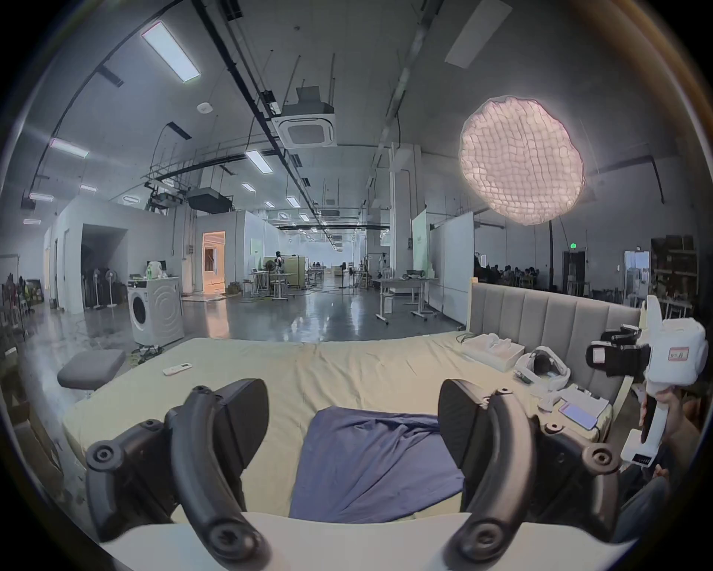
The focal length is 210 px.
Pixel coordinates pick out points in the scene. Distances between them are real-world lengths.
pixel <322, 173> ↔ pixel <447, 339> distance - 817.4 cm.
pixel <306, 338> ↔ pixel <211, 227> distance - 631.2 cm.
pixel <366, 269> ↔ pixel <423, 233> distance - 325.3 cm.
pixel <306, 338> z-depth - 280.0 cm.
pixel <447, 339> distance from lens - 122.7 cm.
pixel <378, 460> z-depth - 38.4 cm.
